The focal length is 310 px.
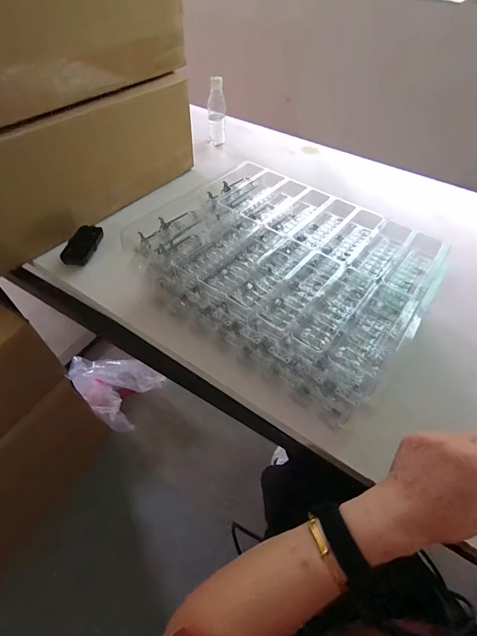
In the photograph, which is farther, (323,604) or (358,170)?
(358,170)

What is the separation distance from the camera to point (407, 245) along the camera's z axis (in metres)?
0.520

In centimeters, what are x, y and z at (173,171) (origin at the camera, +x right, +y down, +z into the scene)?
(-17.3, -38.7, 82.4)

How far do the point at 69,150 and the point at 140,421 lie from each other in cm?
87.6

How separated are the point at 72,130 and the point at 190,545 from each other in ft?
4.038

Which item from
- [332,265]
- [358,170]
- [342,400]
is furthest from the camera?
[358,170]

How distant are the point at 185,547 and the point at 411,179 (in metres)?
1.353

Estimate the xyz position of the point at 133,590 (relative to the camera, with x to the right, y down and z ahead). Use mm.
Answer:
(-296, 767, 874)

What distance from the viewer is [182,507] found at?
1.092 meters

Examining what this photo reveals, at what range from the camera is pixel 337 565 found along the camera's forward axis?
0.896ft

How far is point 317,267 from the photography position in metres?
0.510

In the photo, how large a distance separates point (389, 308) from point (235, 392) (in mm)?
265

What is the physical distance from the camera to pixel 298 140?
40.95 inches

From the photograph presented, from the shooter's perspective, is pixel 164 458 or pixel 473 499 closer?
pixel 473 499

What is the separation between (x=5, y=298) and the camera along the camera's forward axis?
913 millimetres

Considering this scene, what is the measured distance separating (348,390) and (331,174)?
711 millimetres

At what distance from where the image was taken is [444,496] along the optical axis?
0.877ft

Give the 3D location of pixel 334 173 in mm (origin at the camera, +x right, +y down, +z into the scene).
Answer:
(276, -415, 893)

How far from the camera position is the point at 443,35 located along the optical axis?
1.206m

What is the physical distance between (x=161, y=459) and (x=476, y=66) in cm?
194.1

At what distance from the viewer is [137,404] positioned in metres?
1.150

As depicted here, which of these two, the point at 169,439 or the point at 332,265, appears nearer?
the point at 332,265

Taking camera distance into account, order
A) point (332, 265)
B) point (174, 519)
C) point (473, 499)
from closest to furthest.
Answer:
point (473, 499) < point (332, 265) < point (174, 519)
